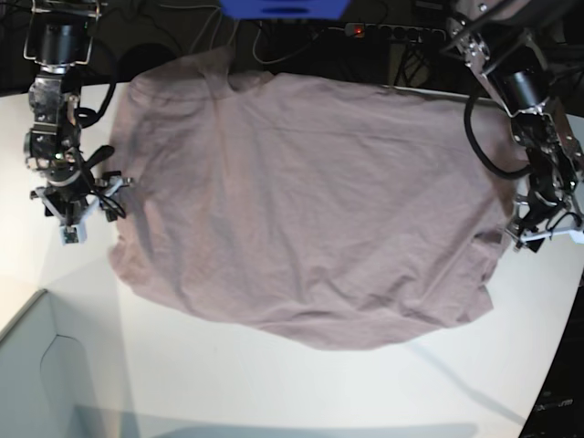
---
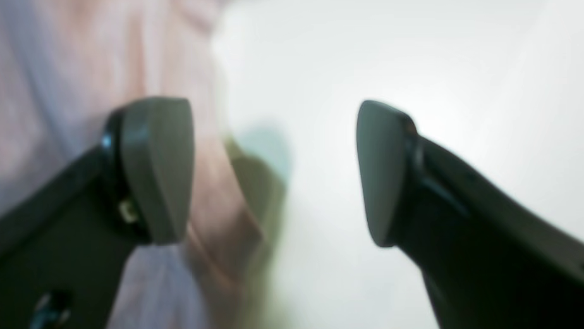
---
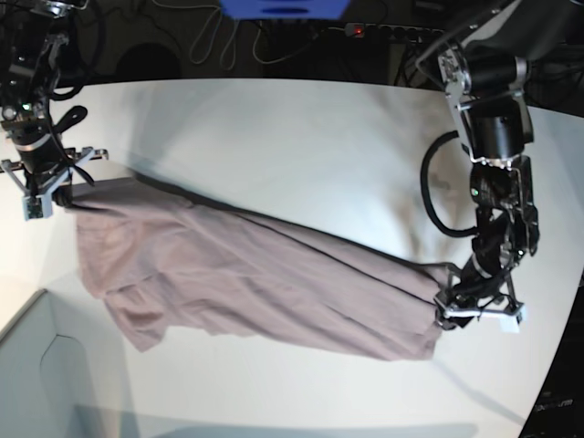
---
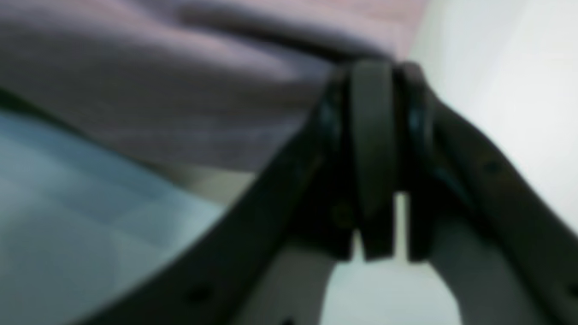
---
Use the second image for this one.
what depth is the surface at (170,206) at Depth: 8.7 centimetres.
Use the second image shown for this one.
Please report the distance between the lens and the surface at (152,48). Roughly 13.5 centimetres.
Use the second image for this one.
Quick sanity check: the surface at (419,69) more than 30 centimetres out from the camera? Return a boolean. false
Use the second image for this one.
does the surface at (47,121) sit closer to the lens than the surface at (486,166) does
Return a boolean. true
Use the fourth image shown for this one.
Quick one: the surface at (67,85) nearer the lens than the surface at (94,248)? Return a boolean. true
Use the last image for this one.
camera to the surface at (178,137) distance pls I'd estimate 16.4 centimetres.
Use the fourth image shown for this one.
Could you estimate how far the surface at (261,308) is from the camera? 6.5 centimetres from the camera.
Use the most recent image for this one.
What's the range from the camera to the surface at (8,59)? Around 16.1 centimetres.
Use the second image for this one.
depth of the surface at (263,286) 14.2 centimetres or so.
